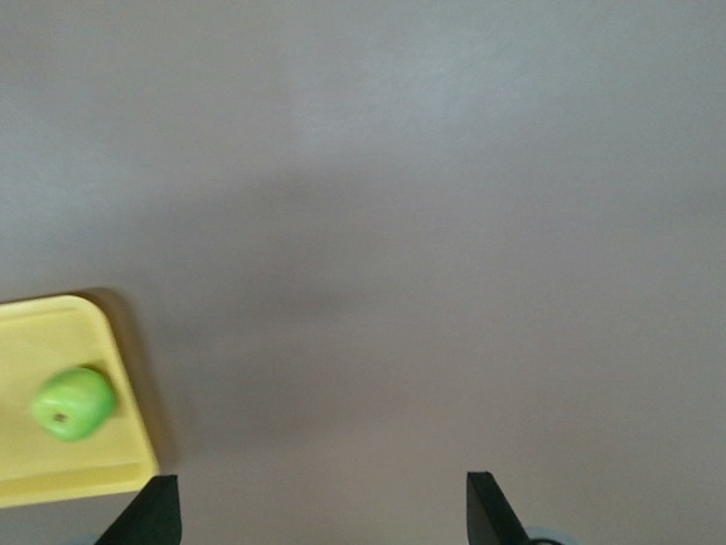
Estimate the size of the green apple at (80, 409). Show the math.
True span ≈ 7.6 cm
Edge pixels: (50, 379), (98, 427)
Span in the image = √((98 − 50)² + (427 − 379)²) = 68 px
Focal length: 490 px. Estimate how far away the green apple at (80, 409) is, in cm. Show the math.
Depth = focal length × true span / span in the image = 490 × 7.6 / 68 = 54.8 cm
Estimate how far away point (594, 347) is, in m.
0.57
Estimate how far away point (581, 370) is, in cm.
58.4
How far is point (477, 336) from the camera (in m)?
0.57
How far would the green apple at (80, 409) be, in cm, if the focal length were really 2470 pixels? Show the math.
Depth = focal length × true span / span in the image = 2470 × 7.6 / 68 = 276.1 cm
